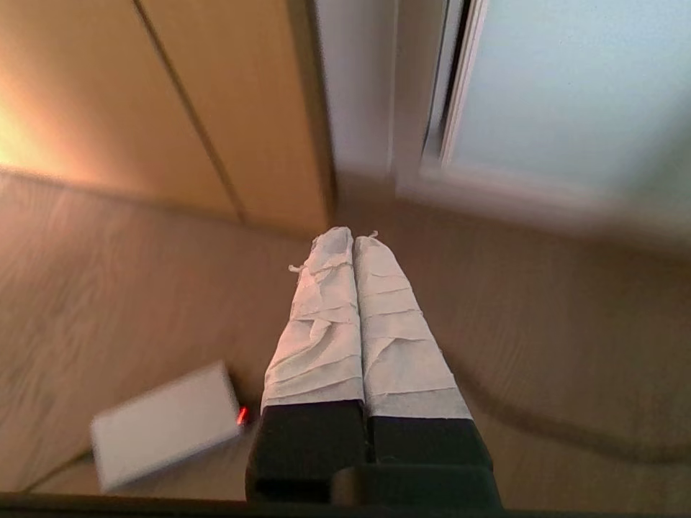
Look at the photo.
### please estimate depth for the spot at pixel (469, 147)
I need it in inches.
28.8 inches

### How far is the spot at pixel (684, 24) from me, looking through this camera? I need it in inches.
19.5 inches

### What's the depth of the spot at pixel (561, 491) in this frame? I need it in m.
0.657 metres

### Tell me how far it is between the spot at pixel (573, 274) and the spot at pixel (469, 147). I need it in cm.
27.1 centimetres

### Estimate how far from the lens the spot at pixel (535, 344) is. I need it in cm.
74.1 centimetres

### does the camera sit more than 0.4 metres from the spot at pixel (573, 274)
yes

